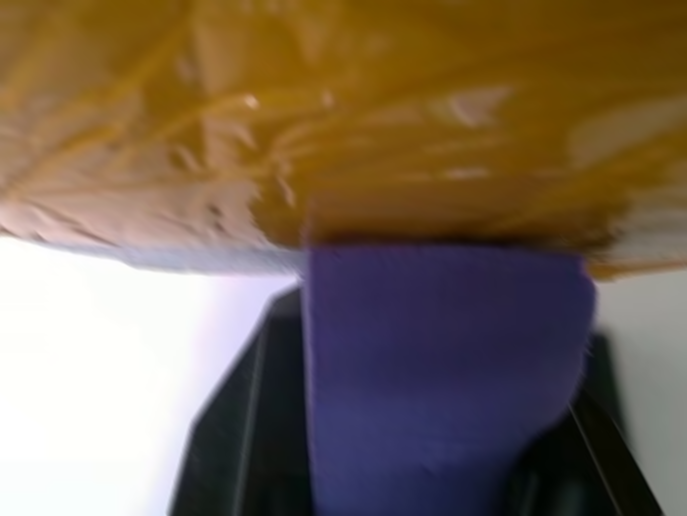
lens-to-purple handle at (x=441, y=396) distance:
2.3 inches
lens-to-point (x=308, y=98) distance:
1.7 inches
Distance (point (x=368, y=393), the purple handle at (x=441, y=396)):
0.3 inches
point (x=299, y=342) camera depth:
2.8 inches
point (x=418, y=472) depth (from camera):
2.4 inches
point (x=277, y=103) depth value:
1.7 inches
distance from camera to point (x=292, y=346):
2.8 inches
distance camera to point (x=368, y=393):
2.3 inches
